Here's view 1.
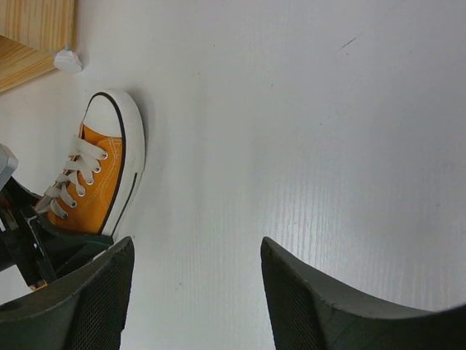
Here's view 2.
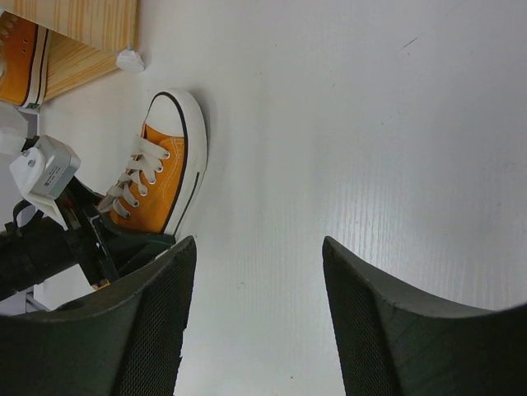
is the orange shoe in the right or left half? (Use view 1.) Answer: Left.
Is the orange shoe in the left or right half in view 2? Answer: Left.
